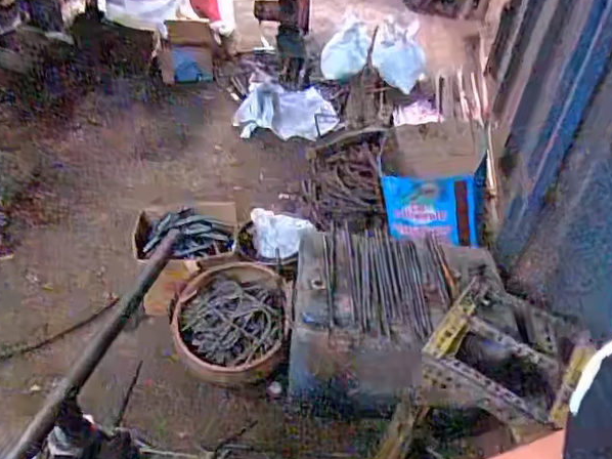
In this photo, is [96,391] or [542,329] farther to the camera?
[96,391]

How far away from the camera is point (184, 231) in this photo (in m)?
1.74

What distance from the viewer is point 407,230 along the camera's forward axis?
1.85 meters

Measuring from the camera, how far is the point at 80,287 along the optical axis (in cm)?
177.7

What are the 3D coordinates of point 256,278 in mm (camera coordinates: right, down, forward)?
(-139, 135, 1674)

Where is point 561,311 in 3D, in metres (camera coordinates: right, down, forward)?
(0.491, 0.159, 1.181)

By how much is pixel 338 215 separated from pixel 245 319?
652 millimetres

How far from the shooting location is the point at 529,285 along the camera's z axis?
4.071 feet

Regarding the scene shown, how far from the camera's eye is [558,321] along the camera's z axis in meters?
1.17

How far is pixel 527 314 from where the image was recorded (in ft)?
3.83

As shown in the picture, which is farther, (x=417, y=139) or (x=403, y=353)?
(x=417, y=139)

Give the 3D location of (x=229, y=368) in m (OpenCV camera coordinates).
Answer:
(-0.194, 0.353, 1.525)

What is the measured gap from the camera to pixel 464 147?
2.18 metres

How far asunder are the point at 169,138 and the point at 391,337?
4.902 feet

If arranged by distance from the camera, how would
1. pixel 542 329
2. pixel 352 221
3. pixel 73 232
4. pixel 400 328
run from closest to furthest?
pixel 542 329, pixel 400 328, pixel 73 232, pixel 352 221

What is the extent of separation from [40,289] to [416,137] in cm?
133.3

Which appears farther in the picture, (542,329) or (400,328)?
(400,328)

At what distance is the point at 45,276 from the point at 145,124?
0.91 meters

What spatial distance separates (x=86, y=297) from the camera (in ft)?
5.81

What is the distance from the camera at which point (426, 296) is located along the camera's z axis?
1.41 m

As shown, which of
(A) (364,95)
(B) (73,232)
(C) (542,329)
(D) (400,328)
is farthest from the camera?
(A) (364,95)

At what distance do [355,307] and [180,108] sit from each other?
1499mm

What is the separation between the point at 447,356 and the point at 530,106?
81.1cm
